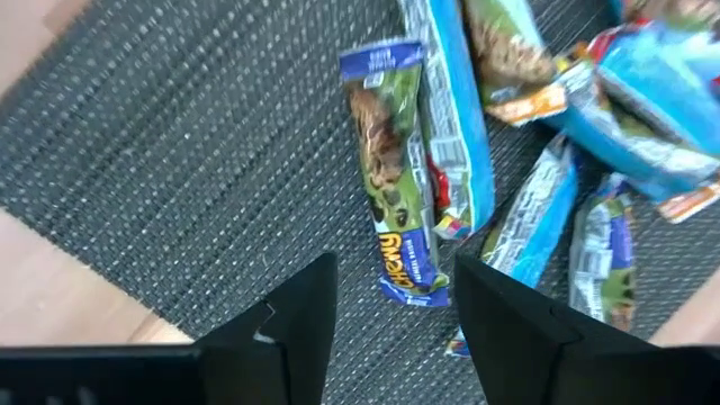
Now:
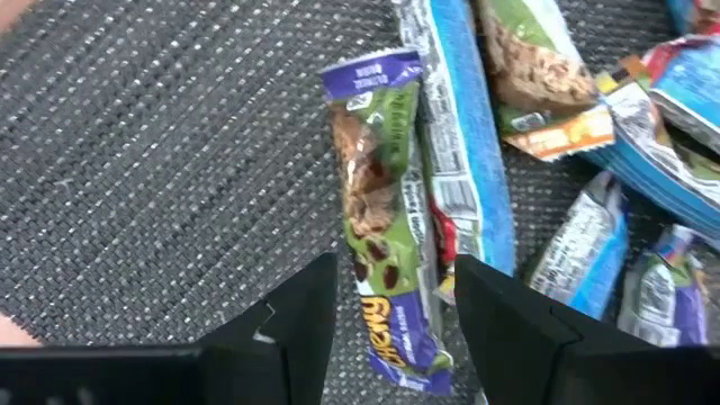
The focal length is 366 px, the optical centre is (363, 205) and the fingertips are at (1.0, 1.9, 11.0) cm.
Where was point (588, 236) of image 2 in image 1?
[548, 182]
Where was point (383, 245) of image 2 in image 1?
[395, 193]
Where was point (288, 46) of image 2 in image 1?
[311, 34]
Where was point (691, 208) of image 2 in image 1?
[622, 160]
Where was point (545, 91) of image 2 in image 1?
[515, 71]
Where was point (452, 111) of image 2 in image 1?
[447, 87]
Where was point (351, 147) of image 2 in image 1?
[368, 117]
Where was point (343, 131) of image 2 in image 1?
[361, 104]
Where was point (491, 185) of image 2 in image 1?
[475, 145]
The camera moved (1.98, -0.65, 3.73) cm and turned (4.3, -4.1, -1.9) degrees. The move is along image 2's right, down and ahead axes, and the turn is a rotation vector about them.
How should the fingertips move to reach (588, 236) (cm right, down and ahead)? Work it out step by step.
Same point in image 1: (548, 182)
Lens distortion: small
Without the rotation = (548, 182) rotated by (-4.3, 4.1, 1.9) degrees = (582, 216)
Parallax in y = 216 - 236 = -20 px
Pixels from centre = 216 - 205 = 11 px
Depth = (focal length * move down - pixels from centre * move ahead) / parallax = (366 * (-0.65) - 11 * 3.73) / (-20) = (-237.9 - 41.03) / (-20) = -278.93 / (-20) = 13.9 cm
Right of the camera ~ 8.7 cm
Down from the camera ~ 1.2 cm
From the fingertips = (right, down, depth) - fingertips = (8.7, 1.2, 13.9) - (1.0, 1.9, 11.0) = (7.7, -0.7, 2.9) cm
Would the fingertips close on that exact spot? no
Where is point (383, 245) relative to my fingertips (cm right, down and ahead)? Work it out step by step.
Same point in image 1: (395, 193)
Lens distortion: small
Without the rotation = (395, 193) rotated by (-4.3, 4.1, 1.9) degrees = (422, 222)
Parallax in x = 422 - 383 = 39 px
Pixels from centre = 422 - 363 = 59 px
Depth = (focal length * move right - pixels from centre * move ahead) / parallax = (366 * 1.98 - 59 * 3.73) / 39 = (724.68 - 220.07) / 39 = 504.61 / 39 = 12.9 cm
Right of the camera = (x - centre x) * depth / focal length = (383 - 363) * 12.9 / 366 = 0.7 cm
Down from the camera = (y - centre y) * depth / focal length = (245 - 205) * 12.9 / 366 = 1.4 cm
From the fingertips = (right, down, depth) - fingertips = (0.7, 1.4, 12.9) - (1.0, 1.9, 11.0) = (-0.3, -0.5, 1.9) cm
Would the fingertips close on that exact spot? no
